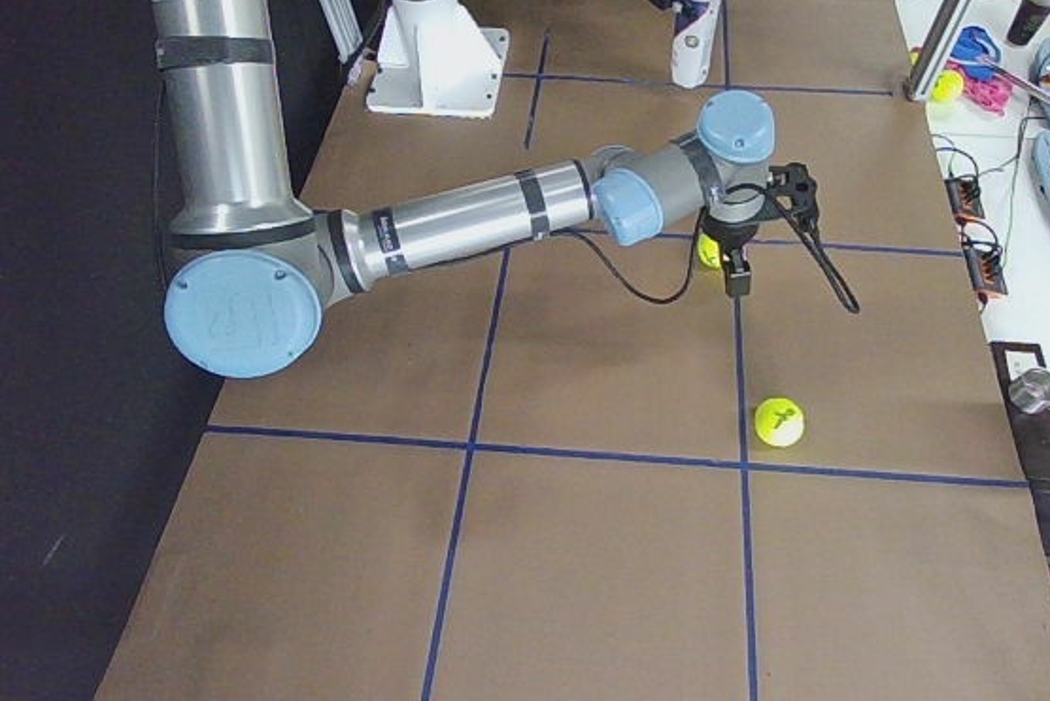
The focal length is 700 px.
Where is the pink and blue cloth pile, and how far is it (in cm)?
(977, 53), 164.9 cm
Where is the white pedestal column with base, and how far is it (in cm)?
(433, 59), 137.2 cm
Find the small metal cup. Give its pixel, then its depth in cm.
(1032, 392), 107.4 cm
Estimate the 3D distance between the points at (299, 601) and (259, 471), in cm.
19.6
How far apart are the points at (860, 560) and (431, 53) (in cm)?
113.1
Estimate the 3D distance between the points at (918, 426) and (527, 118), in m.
0.894
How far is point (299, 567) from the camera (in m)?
0.929
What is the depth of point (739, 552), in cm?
93.6
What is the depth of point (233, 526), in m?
0.958
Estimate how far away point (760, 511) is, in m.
0.969
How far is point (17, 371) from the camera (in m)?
0.786
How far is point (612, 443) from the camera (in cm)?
102.3
